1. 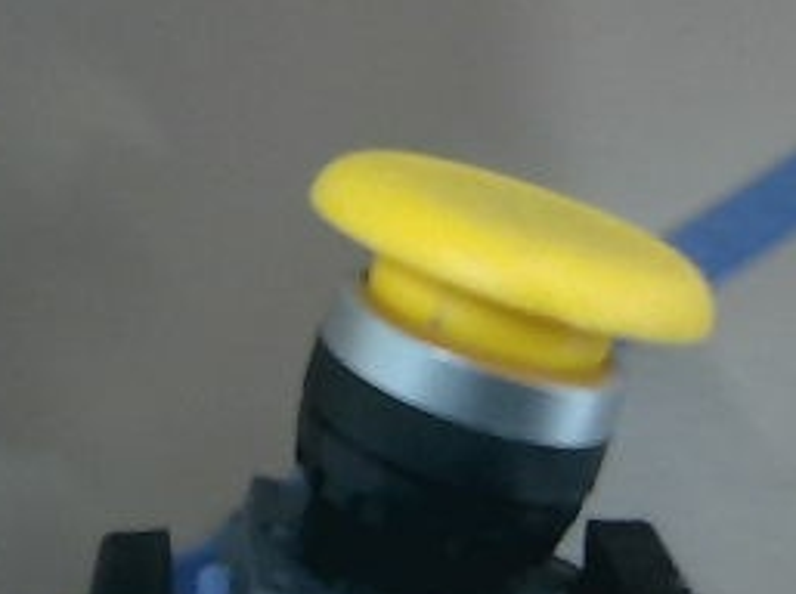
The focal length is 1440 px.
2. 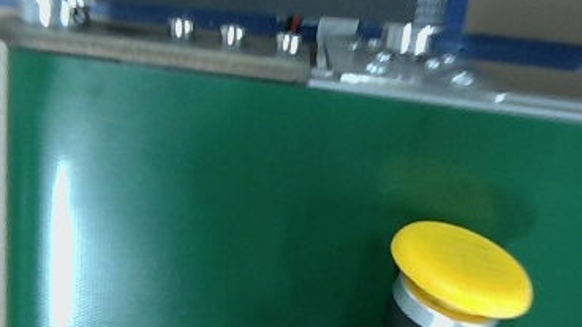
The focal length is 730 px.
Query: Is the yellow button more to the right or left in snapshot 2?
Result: Right.
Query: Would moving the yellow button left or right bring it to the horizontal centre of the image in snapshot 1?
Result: Left.
